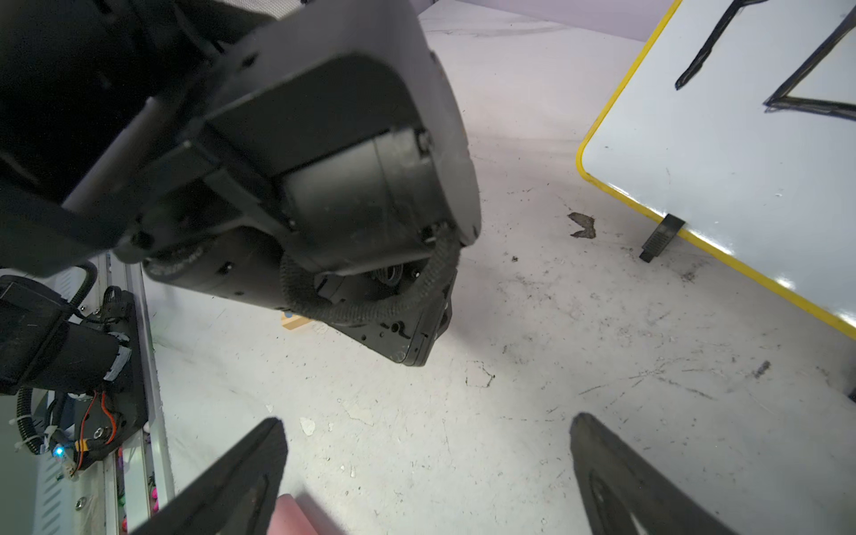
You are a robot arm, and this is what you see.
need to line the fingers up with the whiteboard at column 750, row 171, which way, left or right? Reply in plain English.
From the hand's current position, the whiteboard at column 750, row 171 is to the right.
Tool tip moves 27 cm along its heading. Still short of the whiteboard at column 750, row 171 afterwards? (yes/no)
No.
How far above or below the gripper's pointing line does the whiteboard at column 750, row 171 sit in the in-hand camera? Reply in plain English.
For the arm to point straight at the whiteboard at column 750, row 171, its up/down shift in the gripper's own frame is 5 cm up.
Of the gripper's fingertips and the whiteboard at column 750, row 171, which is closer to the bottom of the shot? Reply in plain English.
The gripper's fingertips are closer to the bottom edge than the whiteboard at column 750, row 171.
